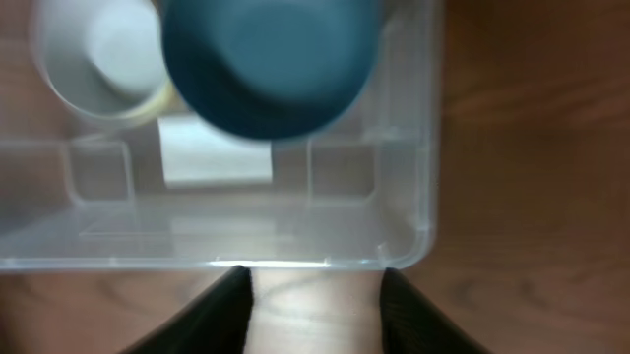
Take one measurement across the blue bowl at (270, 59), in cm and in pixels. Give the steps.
Actual size ~ 15.5 cm
Edge pixels: (168, 69), (371, 69)
Size in pixels = 371 - 168 = 203 px
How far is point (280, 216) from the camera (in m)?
0.361
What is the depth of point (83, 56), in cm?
30.0
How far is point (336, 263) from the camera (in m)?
0.368
